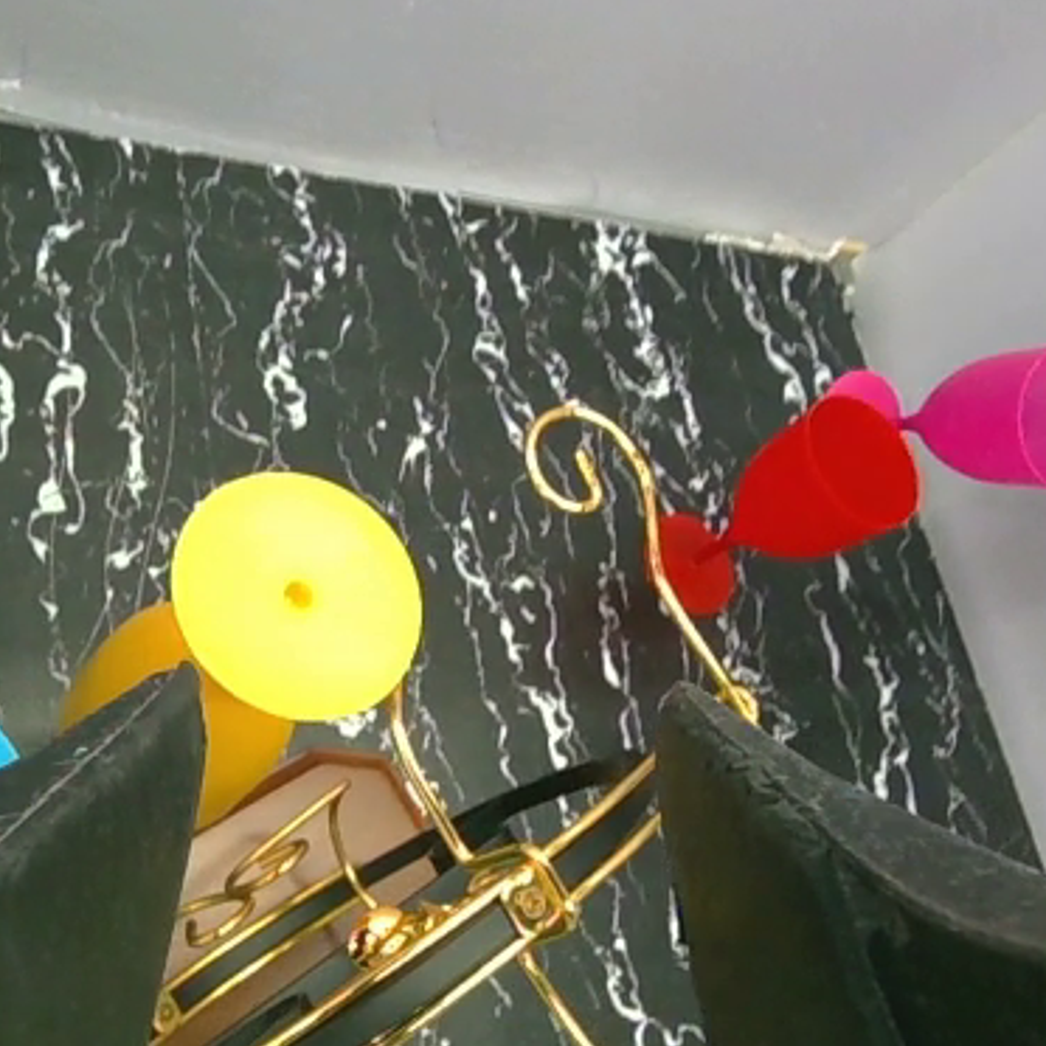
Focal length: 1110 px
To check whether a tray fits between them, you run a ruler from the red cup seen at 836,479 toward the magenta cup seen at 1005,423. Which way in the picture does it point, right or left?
right
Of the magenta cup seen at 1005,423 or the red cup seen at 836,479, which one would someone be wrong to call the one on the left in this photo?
the magenta cup
